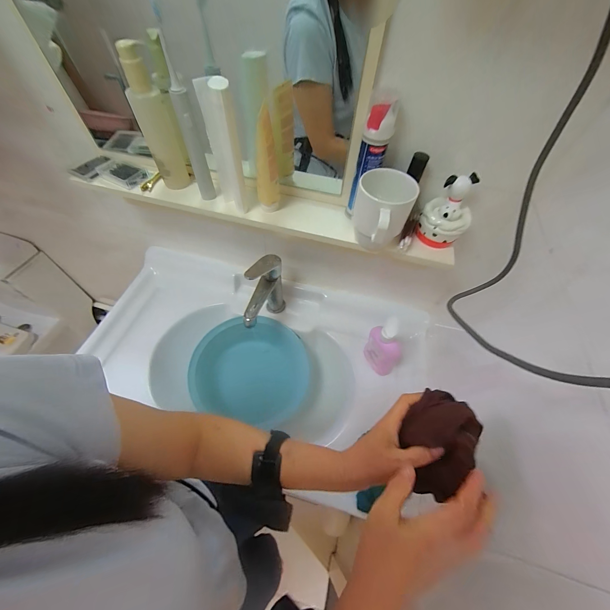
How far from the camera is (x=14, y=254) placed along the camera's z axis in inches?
39.28

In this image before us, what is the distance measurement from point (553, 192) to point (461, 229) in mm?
133

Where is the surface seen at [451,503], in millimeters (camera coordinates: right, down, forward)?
(140, 190, 254)

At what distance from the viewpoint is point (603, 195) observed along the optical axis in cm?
36.2

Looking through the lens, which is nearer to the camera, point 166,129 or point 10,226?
point 166,129

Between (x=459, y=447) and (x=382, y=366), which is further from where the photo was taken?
(x=382, y=366)

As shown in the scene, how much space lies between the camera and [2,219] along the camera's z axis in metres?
1.203

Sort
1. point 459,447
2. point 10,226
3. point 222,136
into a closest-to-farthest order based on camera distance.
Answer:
point 459,447, point 222,136, point 10,226

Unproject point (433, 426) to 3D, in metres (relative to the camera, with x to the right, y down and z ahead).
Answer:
(0.151, 0.143, 0.311)

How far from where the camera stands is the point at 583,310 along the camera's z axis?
0.430 meters

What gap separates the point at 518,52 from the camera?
0.445m

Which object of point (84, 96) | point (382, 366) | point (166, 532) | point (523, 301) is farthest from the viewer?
point (84, 96)

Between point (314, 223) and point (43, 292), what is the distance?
127.1 centimetres

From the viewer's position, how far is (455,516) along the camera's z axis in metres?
0.247

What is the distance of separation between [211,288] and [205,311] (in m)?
0.070

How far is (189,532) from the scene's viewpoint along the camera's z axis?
23.4 cm

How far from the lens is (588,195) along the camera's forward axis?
369 millimetres

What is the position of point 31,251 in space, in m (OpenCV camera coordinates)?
(-1.059, -0.207, 1.028)

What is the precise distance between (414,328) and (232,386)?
1.574 ft

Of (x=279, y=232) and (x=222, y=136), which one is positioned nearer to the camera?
(x=222, y=136)

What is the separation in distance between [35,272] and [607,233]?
5.446 ft

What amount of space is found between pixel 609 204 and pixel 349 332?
0.491 m

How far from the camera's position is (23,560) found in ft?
0.484
